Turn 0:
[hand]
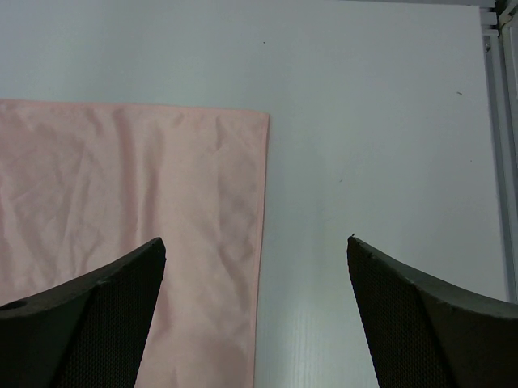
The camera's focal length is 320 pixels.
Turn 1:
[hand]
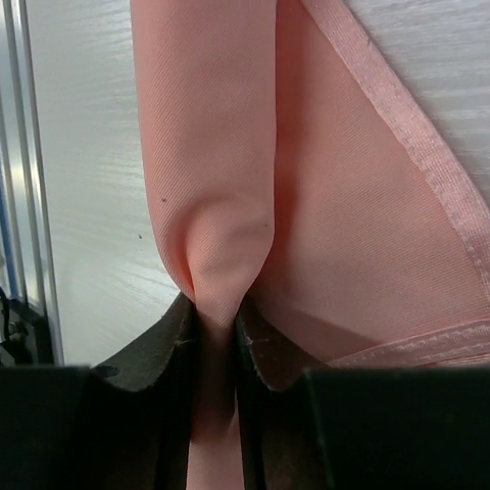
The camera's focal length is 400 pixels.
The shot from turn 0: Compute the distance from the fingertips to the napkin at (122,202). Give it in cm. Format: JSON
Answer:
{"result_cm": 27.7}
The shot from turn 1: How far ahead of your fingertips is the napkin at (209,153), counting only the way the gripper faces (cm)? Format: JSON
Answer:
{"result_cm": 0.9}
